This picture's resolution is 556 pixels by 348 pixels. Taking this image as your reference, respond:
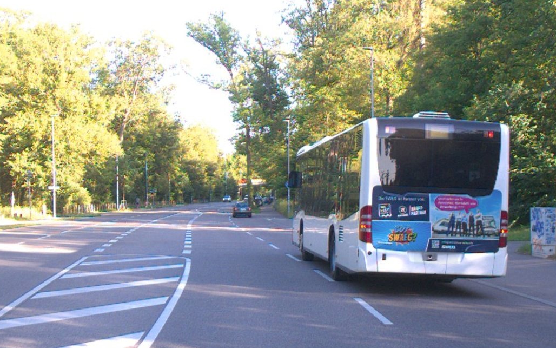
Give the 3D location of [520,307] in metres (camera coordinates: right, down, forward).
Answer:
(3.63, 1.91, 13.21)

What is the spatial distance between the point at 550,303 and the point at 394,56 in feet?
220

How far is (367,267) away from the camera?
45.6 ft

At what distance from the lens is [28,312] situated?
11572 mm

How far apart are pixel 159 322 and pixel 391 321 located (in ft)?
9.87

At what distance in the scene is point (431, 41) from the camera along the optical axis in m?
61.0

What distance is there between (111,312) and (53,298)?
1882 millimetres

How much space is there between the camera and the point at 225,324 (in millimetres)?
10745

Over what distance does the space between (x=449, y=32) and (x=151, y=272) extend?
4453cm

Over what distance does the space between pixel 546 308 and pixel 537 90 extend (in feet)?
109

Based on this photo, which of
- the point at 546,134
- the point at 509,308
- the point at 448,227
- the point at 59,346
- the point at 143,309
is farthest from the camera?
the point at 546,134

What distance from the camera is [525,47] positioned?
43870mm

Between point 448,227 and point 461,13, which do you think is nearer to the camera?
point 448,227

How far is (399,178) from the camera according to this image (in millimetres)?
13724

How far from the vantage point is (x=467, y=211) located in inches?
547

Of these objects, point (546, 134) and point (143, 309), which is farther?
point (546, 134)

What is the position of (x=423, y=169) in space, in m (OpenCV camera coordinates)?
(2.29, -0.07, 13.85)

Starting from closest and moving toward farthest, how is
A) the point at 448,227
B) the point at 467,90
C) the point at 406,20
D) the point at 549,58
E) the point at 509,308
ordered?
the point at 509,308 → the point at 448,227 → the point at 549,58 → the point at 467,90 → the point at 406,20

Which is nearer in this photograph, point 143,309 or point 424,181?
point 143,309

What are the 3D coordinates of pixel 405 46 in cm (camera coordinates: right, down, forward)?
(1072, -1014, 7405)

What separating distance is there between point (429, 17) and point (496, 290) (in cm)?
5746

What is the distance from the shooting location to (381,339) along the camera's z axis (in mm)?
9935

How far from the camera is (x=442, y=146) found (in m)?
13.8
